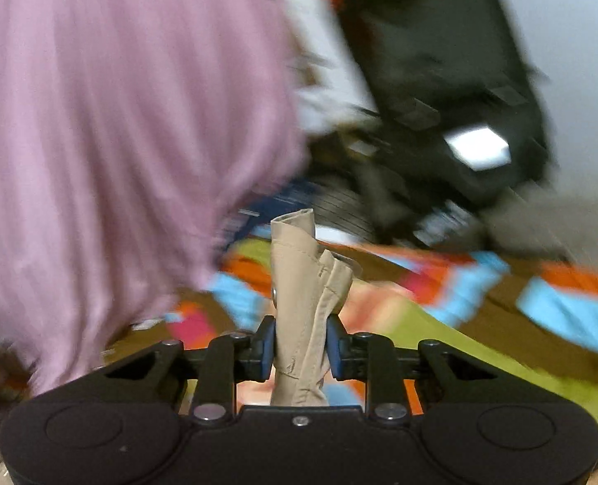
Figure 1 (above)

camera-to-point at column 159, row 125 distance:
1024 mm.
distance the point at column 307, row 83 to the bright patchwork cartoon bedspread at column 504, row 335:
1413 mm.
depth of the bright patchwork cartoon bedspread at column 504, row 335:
281 mm.
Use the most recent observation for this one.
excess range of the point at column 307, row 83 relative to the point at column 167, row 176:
300 mm.
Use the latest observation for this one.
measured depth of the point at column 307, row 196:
1029 mm.
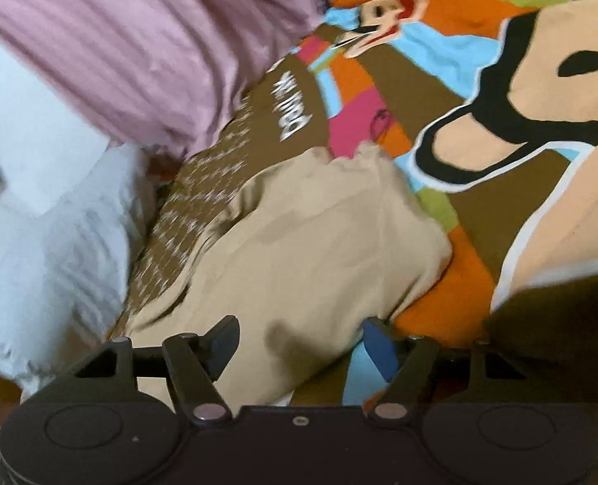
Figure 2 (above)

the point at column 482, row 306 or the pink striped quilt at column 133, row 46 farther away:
The pink striped quilt at column 133, row 46.
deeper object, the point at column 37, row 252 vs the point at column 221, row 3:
The point at column 221, row 3.
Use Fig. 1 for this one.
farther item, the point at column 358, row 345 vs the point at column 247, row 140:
The point at column 247, row 140.
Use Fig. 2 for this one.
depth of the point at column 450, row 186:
197 mm.
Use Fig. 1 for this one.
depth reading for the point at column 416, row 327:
347 mm.
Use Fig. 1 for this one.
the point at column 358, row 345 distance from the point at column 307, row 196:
951 mm.
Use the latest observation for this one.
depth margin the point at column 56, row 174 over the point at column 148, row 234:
413 mm.
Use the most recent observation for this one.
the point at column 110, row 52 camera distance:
971 mm.
